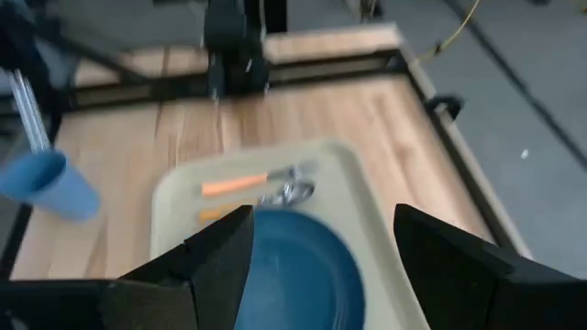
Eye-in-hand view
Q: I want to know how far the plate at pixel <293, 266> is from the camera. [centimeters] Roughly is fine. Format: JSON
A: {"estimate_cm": 44}
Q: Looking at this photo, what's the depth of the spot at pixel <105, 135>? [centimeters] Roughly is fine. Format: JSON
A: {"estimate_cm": 58}
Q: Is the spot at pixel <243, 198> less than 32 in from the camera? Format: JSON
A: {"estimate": true}
